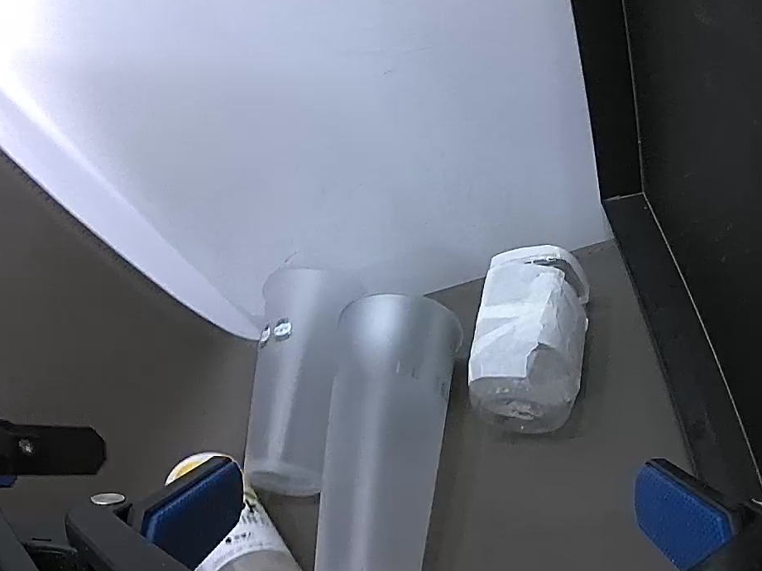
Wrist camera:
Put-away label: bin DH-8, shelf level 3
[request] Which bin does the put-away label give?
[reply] Bin DH-8
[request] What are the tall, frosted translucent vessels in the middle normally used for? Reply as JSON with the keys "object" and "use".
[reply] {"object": "cup", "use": "holding drinks"}
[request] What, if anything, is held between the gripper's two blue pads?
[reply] Nothing; the gripper is open
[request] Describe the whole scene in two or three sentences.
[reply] Two tall, frosted translucent cups lie near the middle of a dark grey surface, with a clear container partly covered in white material to their right. A printed cylindrical container is partly visible at the bottom left, near a gripper with blue pads. A pale panel rises behind the objects, and a black wall or frame runs along the right side.
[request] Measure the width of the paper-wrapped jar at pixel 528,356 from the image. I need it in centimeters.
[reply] 6.6
